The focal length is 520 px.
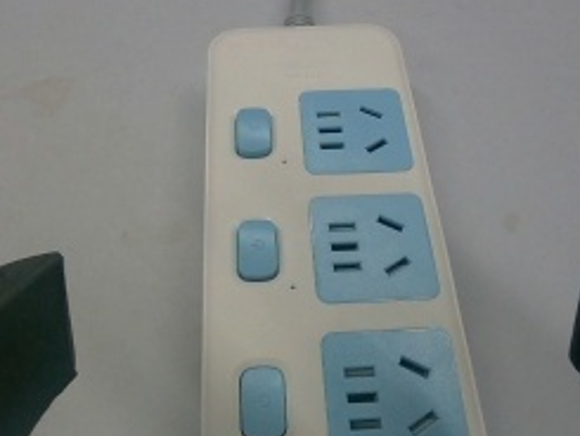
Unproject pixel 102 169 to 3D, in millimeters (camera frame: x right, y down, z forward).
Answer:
(-71, -18, 195)

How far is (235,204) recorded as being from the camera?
0.509 feet

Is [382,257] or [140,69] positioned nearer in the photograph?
[382,257]

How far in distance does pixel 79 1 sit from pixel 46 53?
3.5cm

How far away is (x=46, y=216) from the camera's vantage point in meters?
0.184

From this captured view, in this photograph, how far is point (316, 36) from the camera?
19.0 centimetres

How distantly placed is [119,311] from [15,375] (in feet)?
0.314

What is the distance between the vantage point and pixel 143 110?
209 millimetres

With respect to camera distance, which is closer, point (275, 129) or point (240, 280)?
point (240, 280)

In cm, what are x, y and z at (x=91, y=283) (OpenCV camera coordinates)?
(-6.7, 2.2, 17.2)

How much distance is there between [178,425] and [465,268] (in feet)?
0.351

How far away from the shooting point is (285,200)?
0.156 meters

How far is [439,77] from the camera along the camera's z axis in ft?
0.728

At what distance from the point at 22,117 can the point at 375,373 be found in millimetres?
170

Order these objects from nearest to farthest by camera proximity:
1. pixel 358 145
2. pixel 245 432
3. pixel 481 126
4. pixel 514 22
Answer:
1. pixel 245 432
2. pixel 358 145
3. pixel 481 126
4. pixel 514 22

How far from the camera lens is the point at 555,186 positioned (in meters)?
0.196

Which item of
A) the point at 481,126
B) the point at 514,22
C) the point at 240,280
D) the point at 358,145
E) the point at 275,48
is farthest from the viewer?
the point at 514,22

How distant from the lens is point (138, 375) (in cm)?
15.7

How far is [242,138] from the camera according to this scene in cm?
16.5

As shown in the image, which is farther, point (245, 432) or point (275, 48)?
point (275, 48)

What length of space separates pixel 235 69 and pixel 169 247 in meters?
0.067

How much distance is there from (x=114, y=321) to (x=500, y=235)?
137 mm

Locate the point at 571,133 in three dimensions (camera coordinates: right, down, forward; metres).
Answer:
(0.112, -0.033, 0.209)
